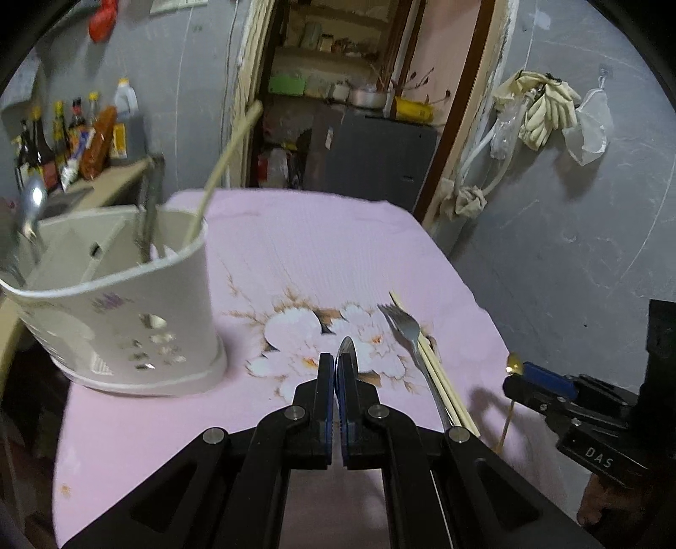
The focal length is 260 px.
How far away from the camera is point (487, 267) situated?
2.595ft

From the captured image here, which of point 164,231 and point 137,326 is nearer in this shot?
point 137,326

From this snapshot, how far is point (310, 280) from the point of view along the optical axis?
29.0 cm

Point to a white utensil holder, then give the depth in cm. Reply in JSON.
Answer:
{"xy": [127, 304], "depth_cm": 9.7}

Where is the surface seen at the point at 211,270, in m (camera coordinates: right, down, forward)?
(-0.133, -0.026, 0.263)

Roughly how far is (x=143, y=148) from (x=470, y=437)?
0.823 metres

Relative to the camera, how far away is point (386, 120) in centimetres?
92.3

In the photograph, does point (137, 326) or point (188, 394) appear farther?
point (188, 394)

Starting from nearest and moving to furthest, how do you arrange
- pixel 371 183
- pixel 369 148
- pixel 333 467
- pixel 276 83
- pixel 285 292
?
pixel 333 467, pixel 285 292, pixel 369 148, pixel 371 183, pixel 276 83

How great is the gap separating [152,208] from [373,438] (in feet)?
0.523

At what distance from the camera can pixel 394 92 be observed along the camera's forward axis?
1393 mm

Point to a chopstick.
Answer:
(228, 156)

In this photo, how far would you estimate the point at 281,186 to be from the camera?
61.41 inches

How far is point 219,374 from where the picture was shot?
188 mm

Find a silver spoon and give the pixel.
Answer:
(347, 353)

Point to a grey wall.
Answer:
[571,211]

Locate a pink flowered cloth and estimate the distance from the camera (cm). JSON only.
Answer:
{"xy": [317, 262], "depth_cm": 31.5}

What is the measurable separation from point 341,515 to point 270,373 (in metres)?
0.127

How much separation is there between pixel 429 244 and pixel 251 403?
380 millimetres

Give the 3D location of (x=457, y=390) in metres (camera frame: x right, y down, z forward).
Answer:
(0.122, 0.095, 0.222)

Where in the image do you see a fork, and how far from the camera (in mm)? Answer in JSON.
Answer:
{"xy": [406, 334], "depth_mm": 249}

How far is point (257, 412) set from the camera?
0.176 meters

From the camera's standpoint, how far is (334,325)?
24.9 centimetres
